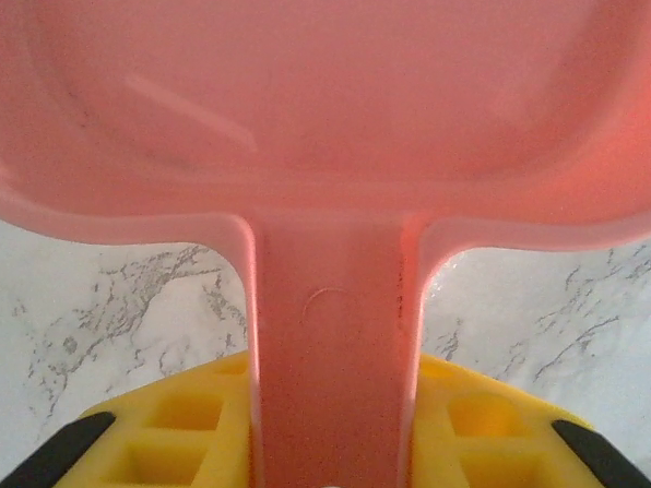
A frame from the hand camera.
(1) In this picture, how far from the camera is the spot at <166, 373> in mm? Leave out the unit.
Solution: 132
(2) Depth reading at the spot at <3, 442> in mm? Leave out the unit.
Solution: 143
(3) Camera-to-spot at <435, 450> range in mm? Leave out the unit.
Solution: 63
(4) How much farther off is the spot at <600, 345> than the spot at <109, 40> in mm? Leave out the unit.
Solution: 43
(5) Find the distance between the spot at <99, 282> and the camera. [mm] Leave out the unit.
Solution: 119
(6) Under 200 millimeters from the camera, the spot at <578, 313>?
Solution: Yes
